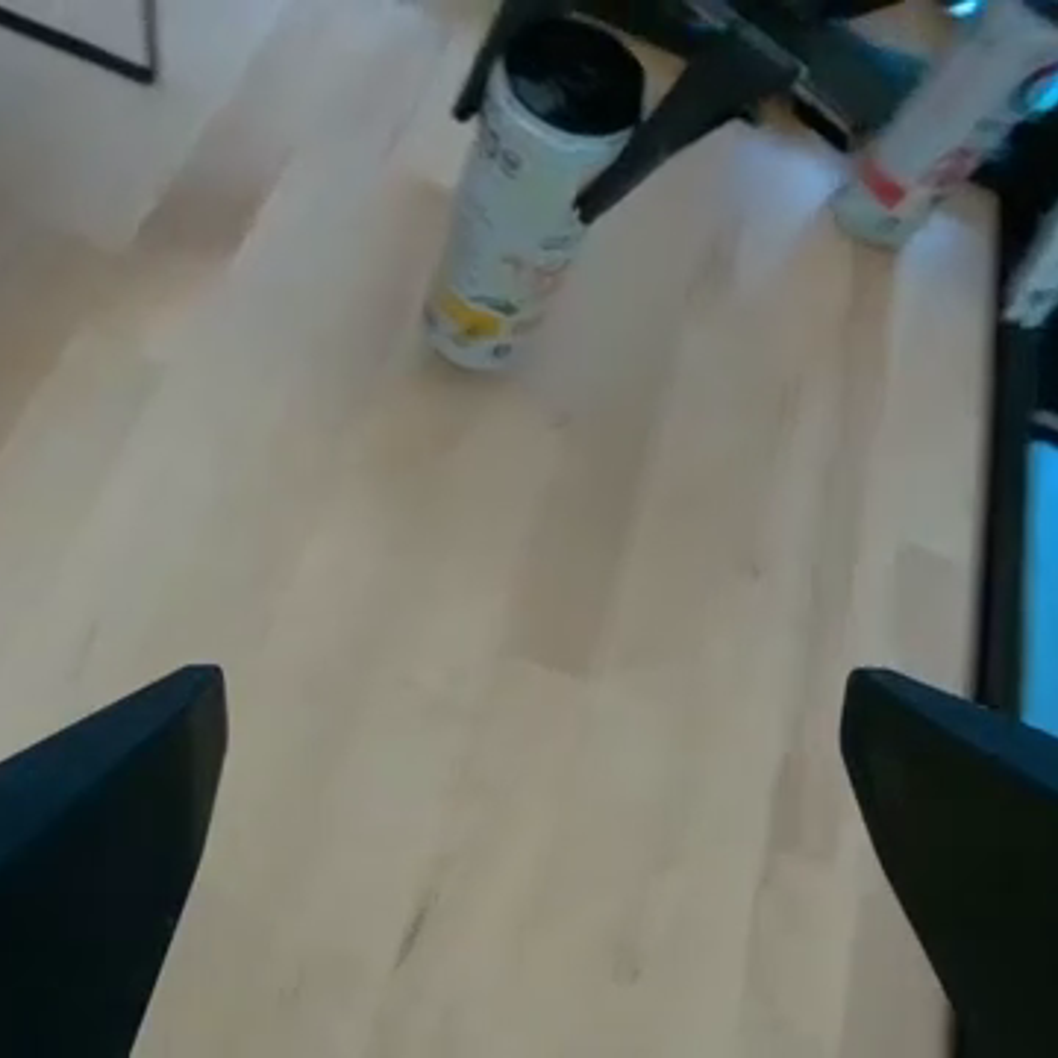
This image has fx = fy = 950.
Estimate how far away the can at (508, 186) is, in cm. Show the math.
Real span ≈ 5.0 cm
Edge pixels: (466, 166), (585, 223)
Span in pixels = √((585 - 466)² + (223 - 166)²) = 132 px
Depth = focal length · real span / span in pixels = 950 · 5.0 / 132 = 36.0 cm
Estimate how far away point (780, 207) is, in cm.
58.3
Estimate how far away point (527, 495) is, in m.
0.461
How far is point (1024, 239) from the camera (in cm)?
62.0
